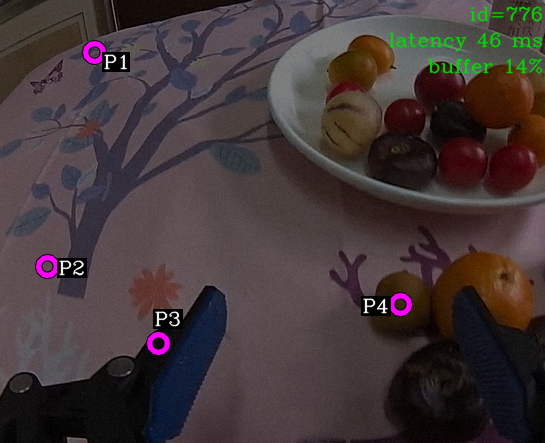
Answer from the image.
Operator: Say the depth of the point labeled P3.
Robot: 0.091 m
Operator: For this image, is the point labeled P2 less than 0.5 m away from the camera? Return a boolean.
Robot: true
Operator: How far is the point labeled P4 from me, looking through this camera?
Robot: 0.152 m
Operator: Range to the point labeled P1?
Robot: 0.431 m
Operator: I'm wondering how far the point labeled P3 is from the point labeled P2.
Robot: 0.183 m
